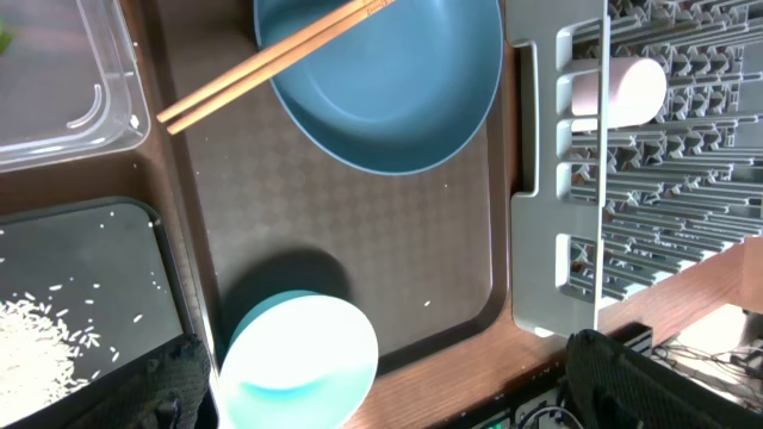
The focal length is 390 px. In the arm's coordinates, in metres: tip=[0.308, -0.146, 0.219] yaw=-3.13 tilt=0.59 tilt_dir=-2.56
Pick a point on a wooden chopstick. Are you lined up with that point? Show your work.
Wooden chopstick: pixel (277, 66)
Going straight down, the gripper lands at: (234, 218)
Gap right in the picture ≈ 0.019 m
Gap up in the picture ≈ 0.101 m
Picture right, in the arm's axes = (cos(yaw), sin(yaw)) = (cos(-3.13), sin(-3.13)) = (-1.000, -0.012)
Picture up, in the arm's axes = (-sin(yaw), cos(yaw)) = (0.012, -1.000)
Move = gap right × picture right + gap up × picture up = 0.019 × (-1.000, -0.012) + 0.101 × (0.012, -1.000) = (-0.018, -0.101) m
Goal = tip + move = (0.308, -0.146) + (-0.018, -0.101) = (0.290, -0.247) m
Distance to move = √((-0.018)² + (-0.101)²) = 0.103 m
Lined up (within 0.02 m)? 0.103 ≥ 0.02, so no
